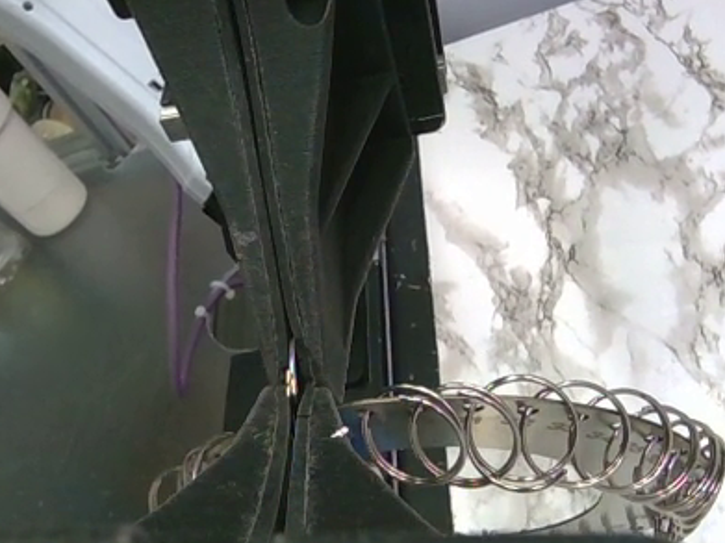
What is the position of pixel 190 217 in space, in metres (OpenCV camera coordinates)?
(-0.165, -0.051, 0.693)

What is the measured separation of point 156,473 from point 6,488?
14.9 centimetres

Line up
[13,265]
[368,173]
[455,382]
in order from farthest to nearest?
[13,265] > [455,382] > [368,173]

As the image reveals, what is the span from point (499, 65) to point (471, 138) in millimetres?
87

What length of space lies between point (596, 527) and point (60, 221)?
60.0cm

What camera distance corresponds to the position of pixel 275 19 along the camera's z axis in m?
0.14

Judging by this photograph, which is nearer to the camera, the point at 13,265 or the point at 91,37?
the point at 91,37

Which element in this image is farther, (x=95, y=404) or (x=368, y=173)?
(x=95, y=404)

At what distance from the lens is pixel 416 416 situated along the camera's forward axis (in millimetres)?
148

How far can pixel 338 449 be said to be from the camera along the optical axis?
0.11 m

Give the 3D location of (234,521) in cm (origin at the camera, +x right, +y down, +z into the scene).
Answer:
(-1.4, 2.8, 7.9)

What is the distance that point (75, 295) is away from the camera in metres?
0.69

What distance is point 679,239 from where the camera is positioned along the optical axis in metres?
0.49

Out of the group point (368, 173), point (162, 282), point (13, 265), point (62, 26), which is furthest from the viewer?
point (13, 265)

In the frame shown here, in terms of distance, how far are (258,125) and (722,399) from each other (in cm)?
36.8

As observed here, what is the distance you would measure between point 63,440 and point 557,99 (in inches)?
19.39

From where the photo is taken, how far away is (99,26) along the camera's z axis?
0.44 metres

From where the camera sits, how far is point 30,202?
72.5cm

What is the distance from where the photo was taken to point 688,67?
577 mm

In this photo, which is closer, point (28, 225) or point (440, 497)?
point (440, 497)

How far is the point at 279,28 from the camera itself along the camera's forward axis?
0.453ft

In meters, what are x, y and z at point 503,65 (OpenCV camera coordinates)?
(0.124, -0.182, 0.660)

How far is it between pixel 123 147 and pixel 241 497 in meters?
0.78
